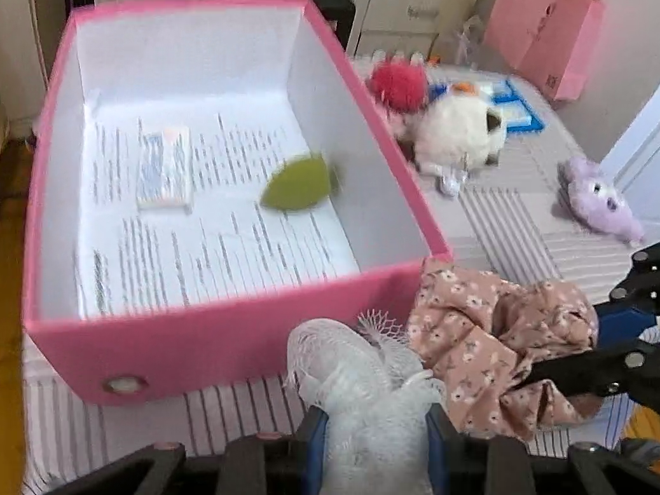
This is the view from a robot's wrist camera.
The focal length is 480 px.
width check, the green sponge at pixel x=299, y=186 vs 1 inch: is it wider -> Yes
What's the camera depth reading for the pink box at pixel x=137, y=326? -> In this image, the depth of the pink box at pixel x=137, y=326 is roughly 7.2 inches.
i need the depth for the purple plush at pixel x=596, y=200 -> The depth of the purple plush at pixel x=596, y=200 is 17.2 inches.
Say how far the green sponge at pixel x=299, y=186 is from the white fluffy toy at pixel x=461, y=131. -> Measured in 3D, the distance from the green sponge at pixel x=299, y=186 to the white fluffy toy at pixel x=461, y=131 is 6.0 inches.
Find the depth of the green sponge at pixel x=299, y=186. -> From where the picture was taken, the green sponge at pixel x=299, y=186 is about 13.7 inches away.
